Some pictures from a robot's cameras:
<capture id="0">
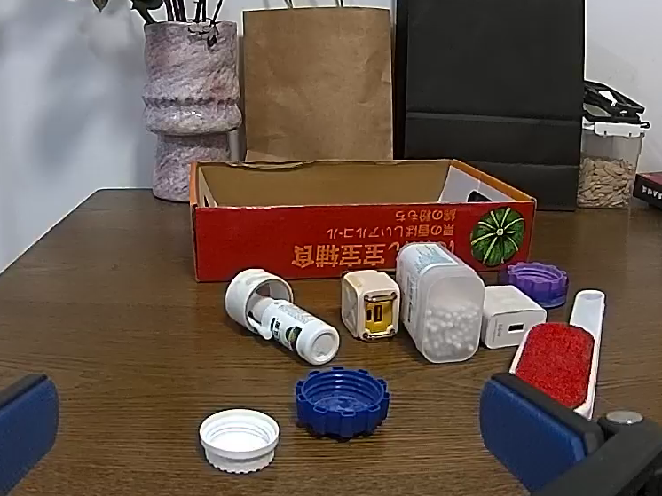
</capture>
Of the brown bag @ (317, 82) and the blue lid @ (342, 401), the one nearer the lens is the blue lid.
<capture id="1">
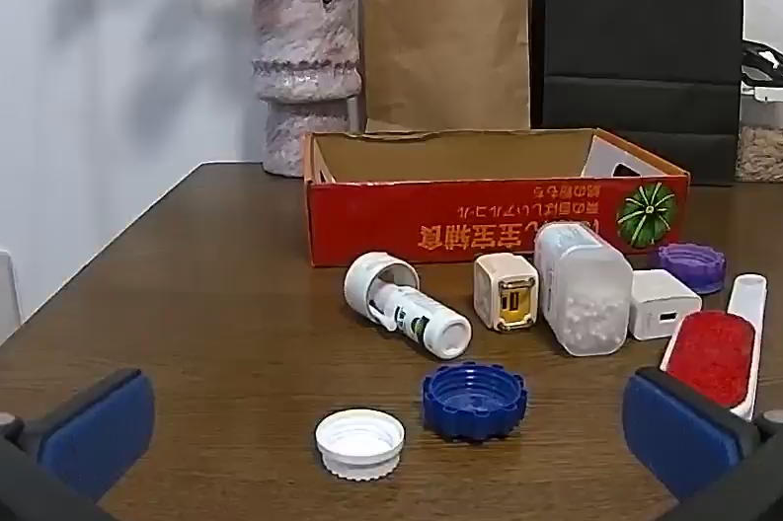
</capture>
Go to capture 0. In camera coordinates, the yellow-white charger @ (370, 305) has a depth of 47.1 centimetres.
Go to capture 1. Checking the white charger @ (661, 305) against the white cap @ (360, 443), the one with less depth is the white cap.
